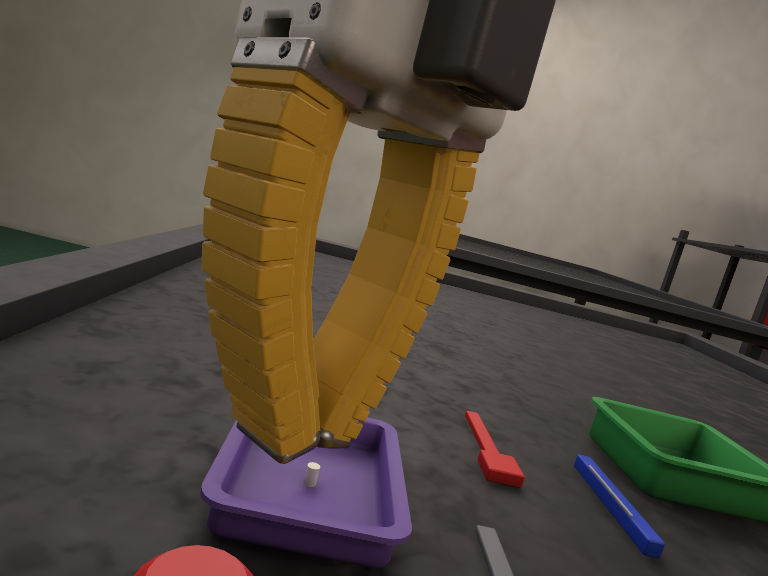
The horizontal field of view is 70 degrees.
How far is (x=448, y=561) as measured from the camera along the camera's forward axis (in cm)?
37.6

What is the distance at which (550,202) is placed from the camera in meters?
4.943

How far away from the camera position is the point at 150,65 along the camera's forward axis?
4.586 metres

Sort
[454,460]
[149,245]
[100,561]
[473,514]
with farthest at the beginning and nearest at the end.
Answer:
1. [149,245]
2. [454,460]
3. [473,514]
4. [100,561]

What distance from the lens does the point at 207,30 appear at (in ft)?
14.956

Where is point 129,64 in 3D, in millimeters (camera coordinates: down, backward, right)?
(-1880, -4578, -2141)

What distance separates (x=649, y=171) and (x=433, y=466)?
516.2 centimetres

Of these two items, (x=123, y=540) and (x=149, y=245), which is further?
(x=149, y=245)

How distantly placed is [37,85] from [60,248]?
139.5 cm

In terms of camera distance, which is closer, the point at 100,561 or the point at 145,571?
the point at 145,571

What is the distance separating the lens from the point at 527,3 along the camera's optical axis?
0.481 feet

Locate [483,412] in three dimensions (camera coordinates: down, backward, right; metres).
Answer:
(0.158, -0.691, 0.126)

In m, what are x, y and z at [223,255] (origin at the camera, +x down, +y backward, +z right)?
(-0.009, -0.159, -0.047)

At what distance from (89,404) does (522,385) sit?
62.0 cm

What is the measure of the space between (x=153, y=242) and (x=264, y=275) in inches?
37.73

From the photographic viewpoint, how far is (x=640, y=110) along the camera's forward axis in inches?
190.36

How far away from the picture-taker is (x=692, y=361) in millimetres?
1582

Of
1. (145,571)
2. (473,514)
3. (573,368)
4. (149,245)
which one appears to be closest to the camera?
(145,571)

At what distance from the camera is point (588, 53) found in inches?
186.22

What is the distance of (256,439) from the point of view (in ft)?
0.616

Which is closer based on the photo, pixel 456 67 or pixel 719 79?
pixel 456 67

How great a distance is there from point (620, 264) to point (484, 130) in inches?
210.55

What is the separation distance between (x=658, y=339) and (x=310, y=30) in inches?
78.99
